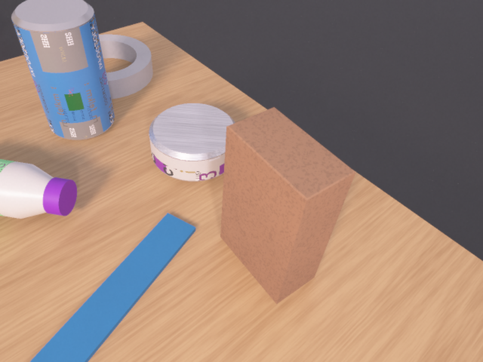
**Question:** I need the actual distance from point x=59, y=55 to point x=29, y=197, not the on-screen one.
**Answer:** ~12.2 centimeters

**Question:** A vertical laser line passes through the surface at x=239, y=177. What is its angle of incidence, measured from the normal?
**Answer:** ~90 degrees

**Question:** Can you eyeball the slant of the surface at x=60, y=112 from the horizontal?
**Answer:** ~90 degrees

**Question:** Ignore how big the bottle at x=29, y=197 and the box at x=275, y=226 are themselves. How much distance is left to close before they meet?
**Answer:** ~12.7 centimeters

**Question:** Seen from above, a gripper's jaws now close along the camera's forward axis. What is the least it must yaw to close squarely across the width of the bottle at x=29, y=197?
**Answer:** ~8 degrees

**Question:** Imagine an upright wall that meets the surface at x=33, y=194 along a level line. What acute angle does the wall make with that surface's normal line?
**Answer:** ~47 degrees

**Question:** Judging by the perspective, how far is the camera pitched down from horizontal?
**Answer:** ~46 degrees

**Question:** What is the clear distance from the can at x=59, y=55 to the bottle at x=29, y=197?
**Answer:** ~6.5 centimeters

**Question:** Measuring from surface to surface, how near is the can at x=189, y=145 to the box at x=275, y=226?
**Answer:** ~5.7 centimeters

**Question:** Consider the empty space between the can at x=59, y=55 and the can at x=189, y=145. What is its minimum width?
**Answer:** ~5.3 centimeters

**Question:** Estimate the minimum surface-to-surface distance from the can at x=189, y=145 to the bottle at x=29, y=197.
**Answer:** ~7.4 centimeters

